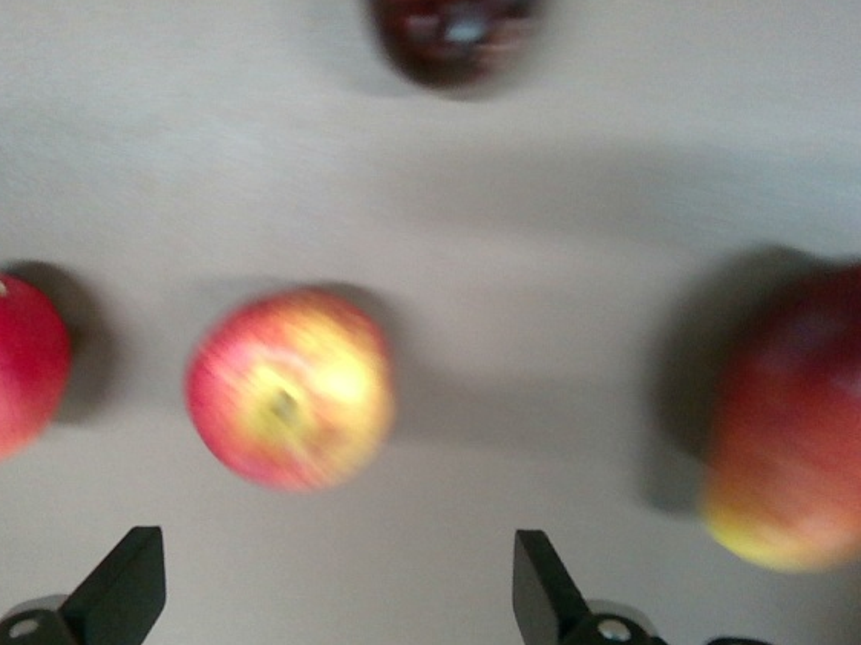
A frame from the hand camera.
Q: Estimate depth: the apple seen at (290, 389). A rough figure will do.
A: Approximately 201 millimetres.
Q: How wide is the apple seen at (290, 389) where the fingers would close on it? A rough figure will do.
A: I'd say 73 millimetres.
